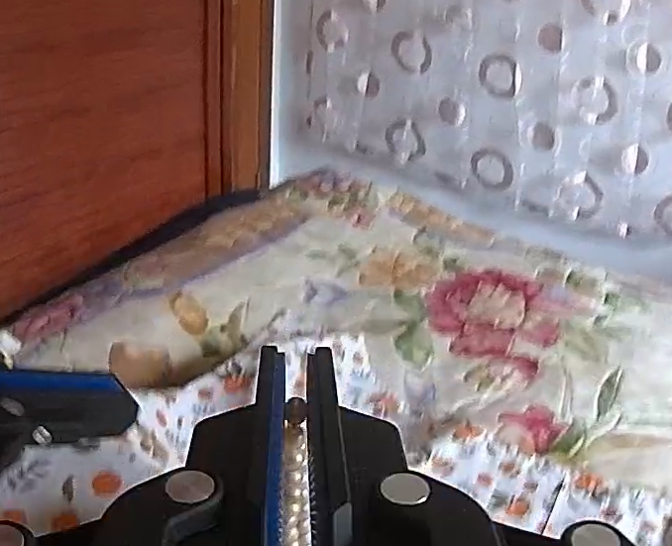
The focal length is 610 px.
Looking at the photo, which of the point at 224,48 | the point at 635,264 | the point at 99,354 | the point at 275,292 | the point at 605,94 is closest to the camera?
the point at 99,354

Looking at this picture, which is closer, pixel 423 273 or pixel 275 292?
pixel 275 292

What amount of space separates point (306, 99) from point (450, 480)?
1.84 metres

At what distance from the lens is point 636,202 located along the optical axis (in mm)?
1825

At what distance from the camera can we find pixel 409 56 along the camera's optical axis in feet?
6.66

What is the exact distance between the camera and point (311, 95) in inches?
90.05

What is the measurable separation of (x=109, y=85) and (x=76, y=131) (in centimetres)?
11.1

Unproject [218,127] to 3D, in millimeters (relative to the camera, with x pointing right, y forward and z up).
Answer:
(-269, 1359, 333)

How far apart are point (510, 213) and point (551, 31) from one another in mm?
644

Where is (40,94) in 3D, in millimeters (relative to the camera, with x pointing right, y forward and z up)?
(-502, 920, 297)

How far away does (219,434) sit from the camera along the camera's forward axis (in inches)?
3.73

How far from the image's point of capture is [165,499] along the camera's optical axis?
0.08m

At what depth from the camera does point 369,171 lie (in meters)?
2.29

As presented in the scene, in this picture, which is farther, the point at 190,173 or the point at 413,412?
the point at 190,173

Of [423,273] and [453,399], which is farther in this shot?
[423,273]

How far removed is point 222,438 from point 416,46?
2.09 metres

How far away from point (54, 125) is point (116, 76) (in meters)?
0.16

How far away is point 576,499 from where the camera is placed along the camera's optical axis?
2.320 feet

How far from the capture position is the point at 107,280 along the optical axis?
99.1 cm

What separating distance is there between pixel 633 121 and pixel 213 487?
1.97 metres

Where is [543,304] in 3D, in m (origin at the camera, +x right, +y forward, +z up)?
(0.394, 1.114, -0.065)

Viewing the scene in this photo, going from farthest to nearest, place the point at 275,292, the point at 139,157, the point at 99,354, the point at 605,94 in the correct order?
1. the point at 605,94
2. the point at 139,157
3. the point at 275,292
4. the point at 99,354

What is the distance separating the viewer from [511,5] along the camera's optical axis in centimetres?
177.6
